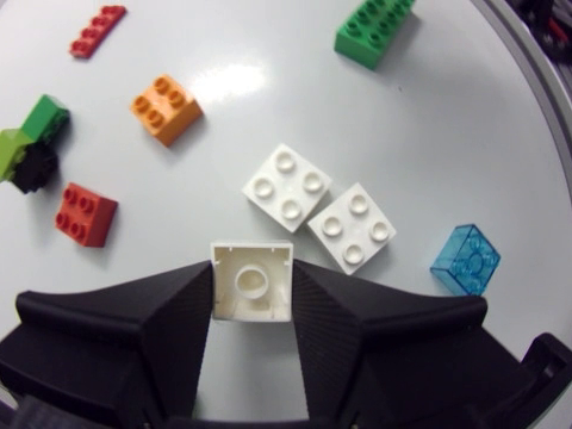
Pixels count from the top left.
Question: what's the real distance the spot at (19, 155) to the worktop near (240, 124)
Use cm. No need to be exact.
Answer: 15cm

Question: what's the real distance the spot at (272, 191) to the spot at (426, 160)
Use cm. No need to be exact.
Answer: 10cm

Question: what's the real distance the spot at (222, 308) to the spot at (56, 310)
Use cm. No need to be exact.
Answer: 7cm

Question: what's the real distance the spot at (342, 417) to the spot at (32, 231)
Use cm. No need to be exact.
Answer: 23cm

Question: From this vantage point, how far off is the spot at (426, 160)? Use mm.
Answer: 145mm

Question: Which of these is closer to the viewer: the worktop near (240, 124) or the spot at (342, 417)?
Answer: The spot at (342, 417)

